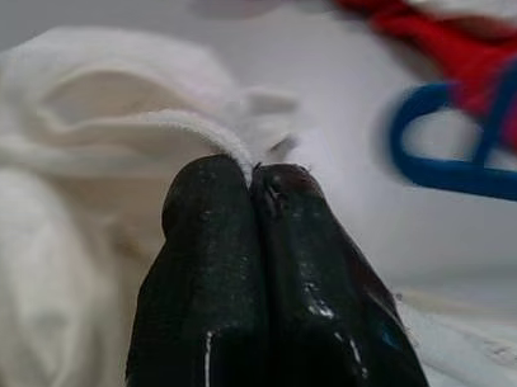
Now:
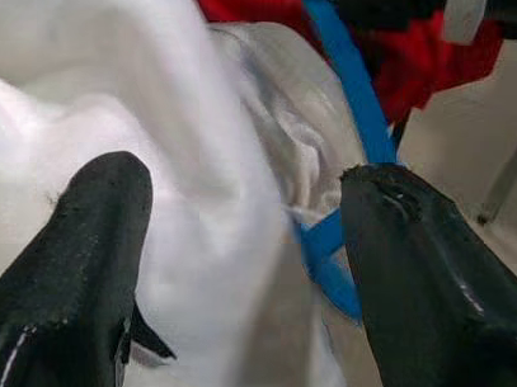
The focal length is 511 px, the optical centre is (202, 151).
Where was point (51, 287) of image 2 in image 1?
on the gripper
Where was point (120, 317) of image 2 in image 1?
on the gripper
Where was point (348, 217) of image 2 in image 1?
on the gripper
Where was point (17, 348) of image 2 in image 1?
on the gripper
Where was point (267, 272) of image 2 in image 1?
out of view
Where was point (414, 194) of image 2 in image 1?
on the gripper
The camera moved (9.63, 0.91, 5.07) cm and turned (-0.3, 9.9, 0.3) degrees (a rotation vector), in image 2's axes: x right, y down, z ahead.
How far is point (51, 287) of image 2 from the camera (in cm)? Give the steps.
In image 1: it moves with the camera, so can't triangulate
Depth: about 6.3 cm
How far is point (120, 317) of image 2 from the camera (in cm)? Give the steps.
In image 1: it moves with the camera, so can't triangulate
Depth: about 7.3 cm
